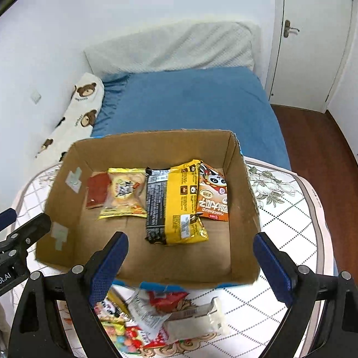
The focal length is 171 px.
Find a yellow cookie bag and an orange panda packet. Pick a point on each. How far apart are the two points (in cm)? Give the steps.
Yellow cookie bag: at (124, 194), depth ~ 29.3 cm
Orange panda packet: at (213, 195), depth ~ 28.5 cm
Gap in the image plane ~ 15.9 cm
Depth gap = 29.3 - 28.5 = 0.8 cm
Total distance = sqrt(gap in the image plane**2 + depth gap**2) = sqrt(15.9**2 + 0.8**2) = 15.9 cm
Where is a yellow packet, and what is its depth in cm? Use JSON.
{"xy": [183, 204], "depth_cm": 28.2}
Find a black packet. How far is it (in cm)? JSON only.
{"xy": [155, 205], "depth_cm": 29.0}
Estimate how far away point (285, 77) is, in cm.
116.7
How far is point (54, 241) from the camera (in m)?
0.215
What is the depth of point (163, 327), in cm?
21.5
